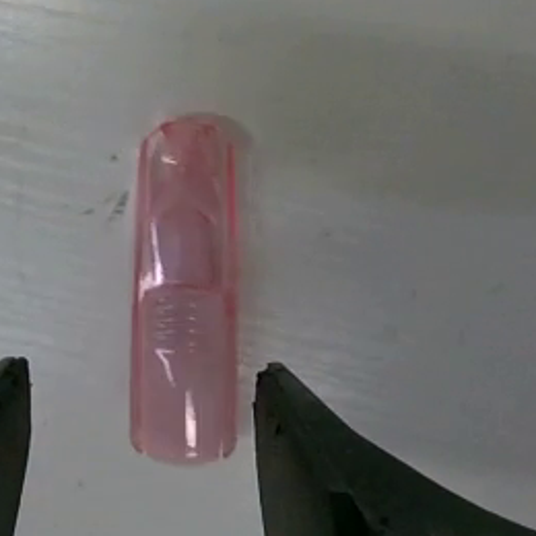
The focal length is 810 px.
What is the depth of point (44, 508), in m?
0.23
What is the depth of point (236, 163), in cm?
18.0
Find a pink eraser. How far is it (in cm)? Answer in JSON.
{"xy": [186, 291], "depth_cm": 18.5}
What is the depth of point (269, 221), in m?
0.19
